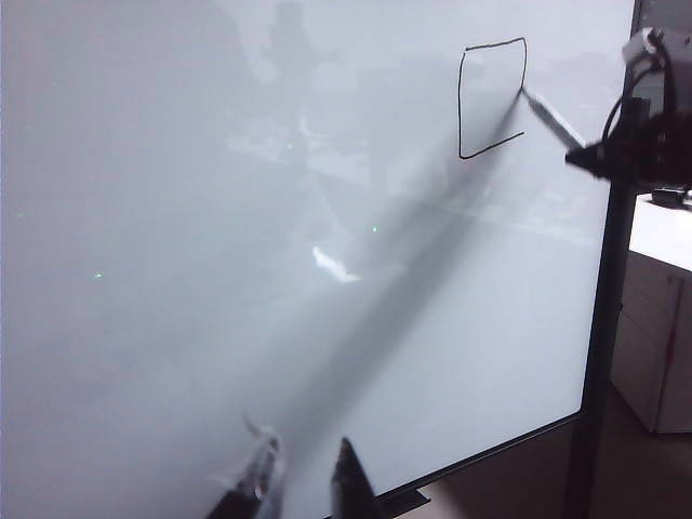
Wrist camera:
| pixel 439,395 camera range (centimetres) | 64 |
| pixel 395,199 camera range (centimetres) | 52 |
| pixel 56,478 camera range (centimetres) | 45 |
| pixel 187,324 camera range (centimetres) | 45 |
| the white cabinet @ 660,323 camera range (centimetres) | 154 |
| the marker pen @ 553,120 camera range (centimetres) | 58 |
